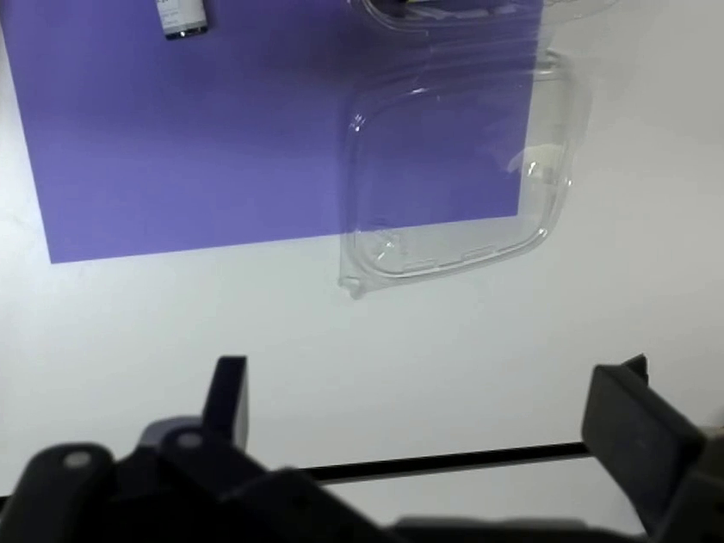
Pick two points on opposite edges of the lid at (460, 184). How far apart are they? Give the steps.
Actual span ~ 15.1 cm
Edge pixels: (429, 62), (481, 262)
Apparent span = sqrt((481 - 429)**2 + (262 - 62)**2) = 207 px
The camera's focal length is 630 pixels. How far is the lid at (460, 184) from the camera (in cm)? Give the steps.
Depth = focal length * actual span / apparent span = 630 * 15.1 / 207 = 46.0 cm
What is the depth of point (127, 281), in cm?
39.8
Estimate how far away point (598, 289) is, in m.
0.524
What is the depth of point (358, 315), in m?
0.461
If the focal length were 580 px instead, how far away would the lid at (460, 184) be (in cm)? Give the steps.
Depth = focal length * actual span / apparent span = 580 * 15.1 / 207 = 42.3 cm
